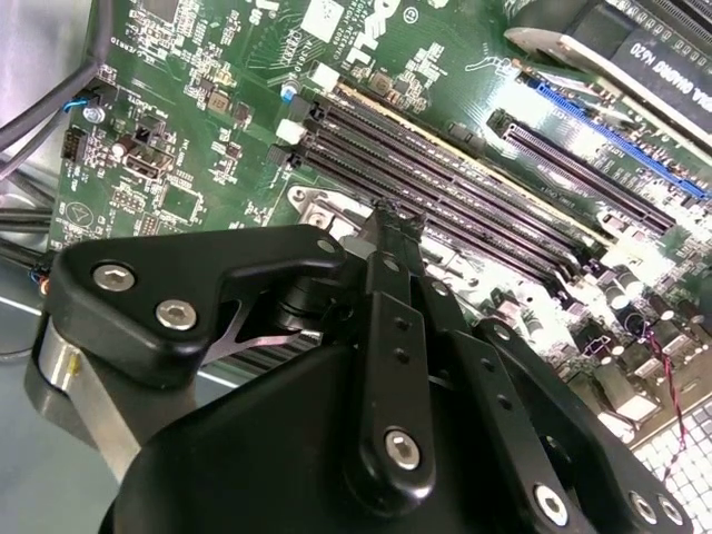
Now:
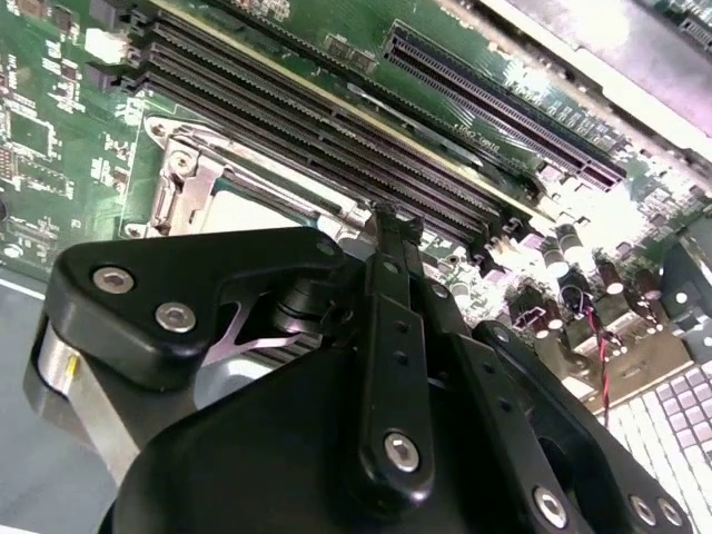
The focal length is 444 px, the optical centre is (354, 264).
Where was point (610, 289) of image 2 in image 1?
[664, 316]
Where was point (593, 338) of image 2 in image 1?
[651, 360]
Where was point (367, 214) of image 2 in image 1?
[465, 262]
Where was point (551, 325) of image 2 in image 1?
[614, 351]
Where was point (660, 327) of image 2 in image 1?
[705, 347]
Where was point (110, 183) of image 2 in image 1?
hidden
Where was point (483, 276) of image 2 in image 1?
[566, 309]
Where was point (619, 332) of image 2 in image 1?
[672, 353]
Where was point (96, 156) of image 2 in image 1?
[234, 220]
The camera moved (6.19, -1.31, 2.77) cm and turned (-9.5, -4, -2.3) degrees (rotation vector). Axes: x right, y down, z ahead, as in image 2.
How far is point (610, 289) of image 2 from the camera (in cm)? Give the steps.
Same point in image 1: (664, 316)
Lens distortion: small
Corrected for the turn = (664, 316) rotated by (9.5, 4, 2.3) degrees = (709, 257)
Parallax in x = 709 - 610 = 99 px
Pixels from centre = 709 - 354 = 355 px
Depth = (focal length · move right - pixels from centre · move ahead) / parallax = (444 · 6.19 - 355 · 2.77) / 99 = (2748.36 - 983.35) / 99 = 1765.01 / 99 = 17.8 cm
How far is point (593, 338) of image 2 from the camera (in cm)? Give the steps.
Same point in image 1: (651, 360)
Lens distortion: small
Corrected for the turn = (651, 360) rotated by (9.5, 4, 2.3) degrees = (687, 300)
Parallax in x = 687 - 593 = 94 px
Pixels from centre = 687 - 354 = 333 px
Depth = (focal length · move right - pixels from centre · move ahead) / parallax = (444 · 6.19 - 333 · 2.77) / 94 = (2748.36 - 922.41) / 94 = 1825.95 / 94 = 19.4 cm
